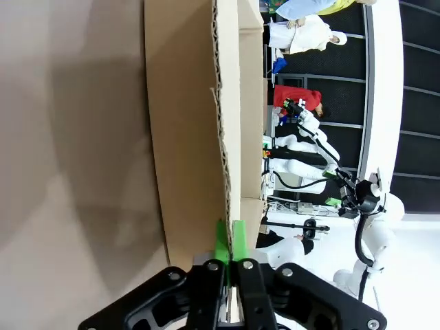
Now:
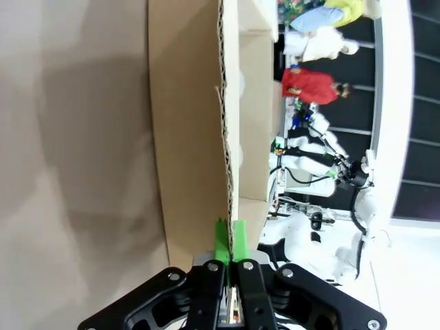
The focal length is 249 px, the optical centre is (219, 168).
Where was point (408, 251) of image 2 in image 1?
[404, 248]
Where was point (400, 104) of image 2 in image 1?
[392, 96]
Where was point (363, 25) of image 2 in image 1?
[352, 14]
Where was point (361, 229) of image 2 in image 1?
[367, 261]
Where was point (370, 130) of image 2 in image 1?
[361, 123]
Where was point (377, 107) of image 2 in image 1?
[369, 100]
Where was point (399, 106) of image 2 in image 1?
[391, 98]
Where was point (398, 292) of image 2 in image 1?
[396, 292]
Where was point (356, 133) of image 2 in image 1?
[347, 126]
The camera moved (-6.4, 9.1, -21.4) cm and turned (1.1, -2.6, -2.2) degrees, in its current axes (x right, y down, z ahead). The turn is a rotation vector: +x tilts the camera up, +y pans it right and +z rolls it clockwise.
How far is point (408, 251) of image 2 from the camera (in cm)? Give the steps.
Same point in image 1: (404, 248)
Lens distortion: too large to triangulate
Estimated depth ≈ 354.8 cm
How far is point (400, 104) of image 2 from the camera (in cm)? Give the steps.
Same point in image 1: (392, 96)
Lens distortion: too large to triangulate
Estimated depth ≈ 363.1 cm
